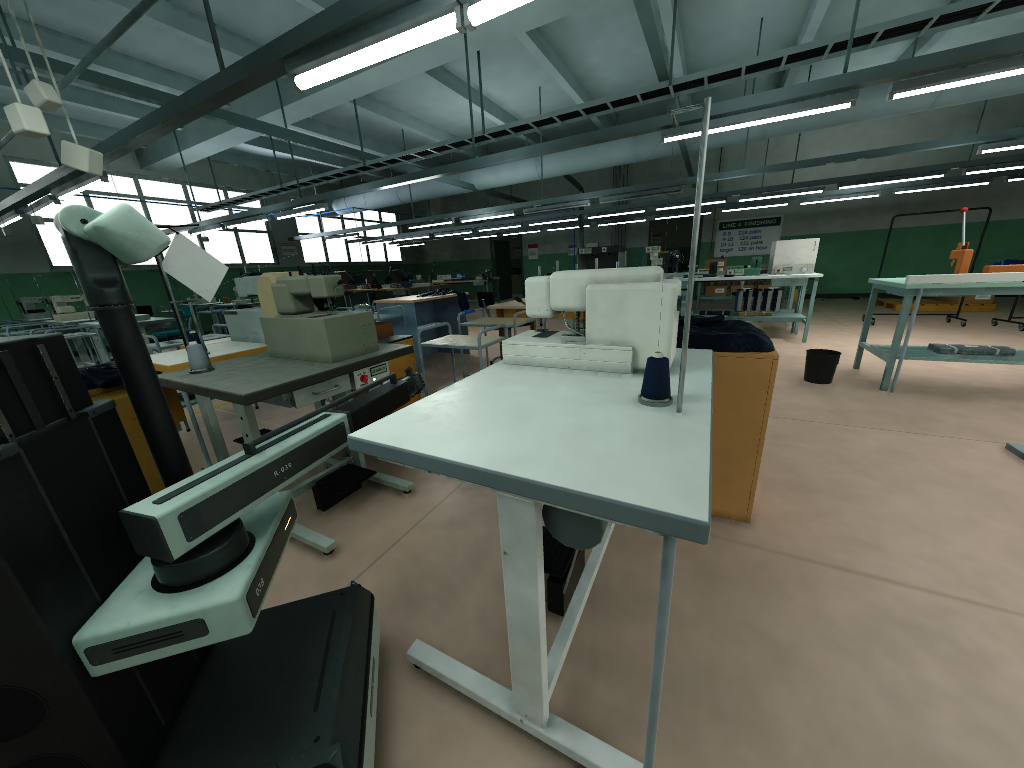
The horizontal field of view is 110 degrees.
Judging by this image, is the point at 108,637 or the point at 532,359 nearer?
the point at 108,637

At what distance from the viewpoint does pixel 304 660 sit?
0.852 meters

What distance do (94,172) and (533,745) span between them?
7.690 feet

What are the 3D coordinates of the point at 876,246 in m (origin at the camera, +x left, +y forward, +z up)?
(-8.176, 8.094, 3.084)

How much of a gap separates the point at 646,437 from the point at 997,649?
1.340 meters

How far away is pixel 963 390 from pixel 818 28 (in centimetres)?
510.3

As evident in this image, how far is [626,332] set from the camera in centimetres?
114.0

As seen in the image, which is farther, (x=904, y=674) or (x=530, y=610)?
(x=904, y=674)

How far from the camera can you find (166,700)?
0.742 metres

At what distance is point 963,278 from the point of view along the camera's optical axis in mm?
2544

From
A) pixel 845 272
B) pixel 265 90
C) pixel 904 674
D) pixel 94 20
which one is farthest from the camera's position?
pixel 845 272

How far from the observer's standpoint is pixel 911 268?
26.051ft

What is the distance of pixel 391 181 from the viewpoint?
4.340 meters

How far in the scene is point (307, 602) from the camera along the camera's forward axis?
100.4cm

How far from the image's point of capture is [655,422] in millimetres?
803

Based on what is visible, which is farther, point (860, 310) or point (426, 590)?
point (860, 310)

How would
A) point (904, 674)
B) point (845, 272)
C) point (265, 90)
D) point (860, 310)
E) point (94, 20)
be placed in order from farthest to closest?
point (845, 272) > point (860, 310) > point (265, 90) > point (94, 20) > point (904, 674)

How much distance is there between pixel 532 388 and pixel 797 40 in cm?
725.3

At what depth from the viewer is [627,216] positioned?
29.465 feet

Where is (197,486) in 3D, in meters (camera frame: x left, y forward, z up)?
(0.595, 0.683, -0.194)

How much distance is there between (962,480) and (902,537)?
74.4 centimetres

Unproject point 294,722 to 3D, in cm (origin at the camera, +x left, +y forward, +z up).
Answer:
(44.2, 73.3, -68.8)

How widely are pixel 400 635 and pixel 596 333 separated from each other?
3.873 feet
